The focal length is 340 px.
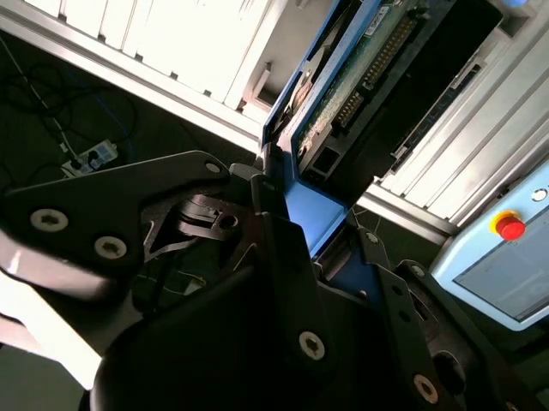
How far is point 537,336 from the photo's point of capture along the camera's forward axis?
173.6 centimetres

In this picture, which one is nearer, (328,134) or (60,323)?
(60,323)

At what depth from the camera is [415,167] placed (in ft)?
1.402

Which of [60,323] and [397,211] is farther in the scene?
[397,211]

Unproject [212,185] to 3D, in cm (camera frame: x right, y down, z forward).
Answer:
(-1.9, -0.6, 10.4)

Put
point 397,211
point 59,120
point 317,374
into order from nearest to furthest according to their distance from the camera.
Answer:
point 317,374 < point 397,211 < point 59,120

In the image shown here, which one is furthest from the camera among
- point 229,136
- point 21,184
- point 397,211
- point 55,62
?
point 21,184

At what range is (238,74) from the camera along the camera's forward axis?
0.368 m

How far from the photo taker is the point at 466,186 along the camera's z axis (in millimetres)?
441

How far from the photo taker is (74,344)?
0.203 feet

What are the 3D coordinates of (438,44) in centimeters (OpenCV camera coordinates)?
(4.9, -4.7, 9.9)

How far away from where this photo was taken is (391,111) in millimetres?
109

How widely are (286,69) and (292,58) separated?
0.013m

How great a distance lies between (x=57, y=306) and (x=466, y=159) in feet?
1.518

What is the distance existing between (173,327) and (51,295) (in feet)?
0.080

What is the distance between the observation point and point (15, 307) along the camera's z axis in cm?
6.8

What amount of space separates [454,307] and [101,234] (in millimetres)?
104

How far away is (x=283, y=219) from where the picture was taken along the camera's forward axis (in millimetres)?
98

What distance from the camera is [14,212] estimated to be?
63 millimetres

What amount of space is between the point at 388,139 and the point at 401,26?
0.035 metres

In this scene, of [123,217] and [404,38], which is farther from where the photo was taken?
[404,38]

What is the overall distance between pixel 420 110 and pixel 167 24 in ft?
1.052

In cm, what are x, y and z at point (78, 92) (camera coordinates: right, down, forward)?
(-68.5, -39.4, 118.1)
